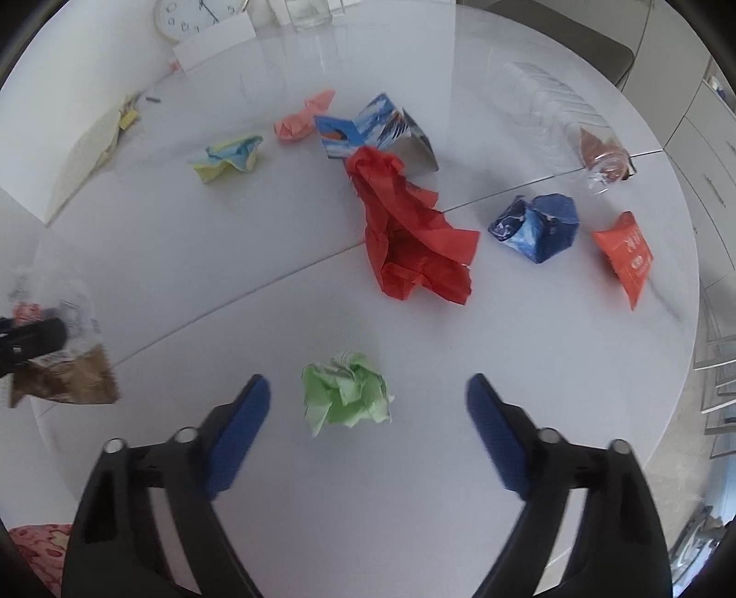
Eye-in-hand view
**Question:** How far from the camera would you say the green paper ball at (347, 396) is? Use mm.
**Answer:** I'd say 117mm.

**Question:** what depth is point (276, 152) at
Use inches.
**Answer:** Somewhere near 8.2in.

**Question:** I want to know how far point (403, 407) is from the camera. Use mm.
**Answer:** Maybe 135mm.

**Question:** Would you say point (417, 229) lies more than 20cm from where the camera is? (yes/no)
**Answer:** no

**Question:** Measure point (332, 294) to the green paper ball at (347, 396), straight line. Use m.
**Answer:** Looks like 0.063m.

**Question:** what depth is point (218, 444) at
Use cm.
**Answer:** Estimated at 6.7cm.

